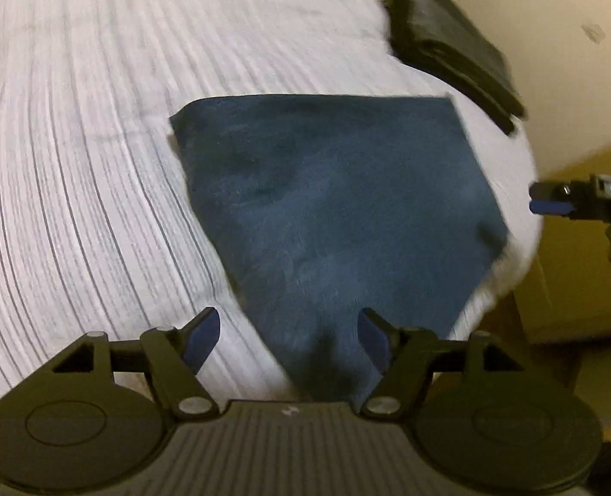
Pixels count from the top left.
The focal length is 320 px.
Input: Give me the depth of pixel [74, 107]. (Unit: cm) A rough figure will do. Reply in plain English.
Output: It's about 19 cm away.
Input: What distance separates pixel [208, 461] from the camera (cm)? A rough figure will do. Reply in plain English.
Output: 5 cm, roughly.
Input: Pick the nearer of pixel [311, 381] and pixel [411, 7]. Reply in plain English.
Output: It looks like pixel [311, 381] is nearer.
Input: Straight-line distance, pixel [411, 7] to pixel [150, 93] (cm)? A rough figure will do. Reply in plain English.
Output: 49 cm
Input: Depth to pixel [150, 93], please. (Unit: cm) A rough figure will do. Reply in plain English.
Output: Close to 22 cm.
